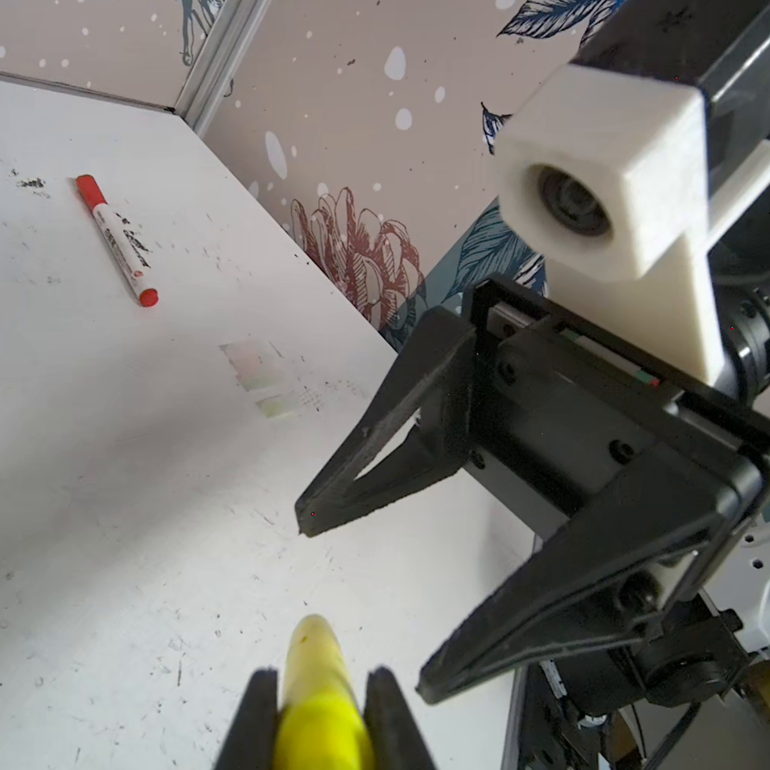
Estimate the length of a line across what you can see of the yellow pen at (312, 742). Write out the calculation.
True size ≈ 1.3 cm
Edge pixels: (276, 742), (369, 742)
Size in the image = 369 − 276 = 93 px
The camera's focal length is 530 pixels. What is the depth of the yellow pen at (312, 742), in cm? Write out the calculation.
Depth = focal length × true size ÷ size in the image = 530 × 1.3 ÷ 93 = 7.4 cm
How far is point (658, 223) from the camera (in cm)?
9.8
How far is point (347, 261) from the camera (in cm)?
77.2
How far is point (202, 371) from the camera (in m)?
0.436
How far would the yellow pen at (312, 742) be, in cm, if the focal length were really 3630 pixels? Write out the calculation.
Depth = focal length × true size ÷ size in the image = 3630 × 1.3 ÷ 93 = 50.7 cm
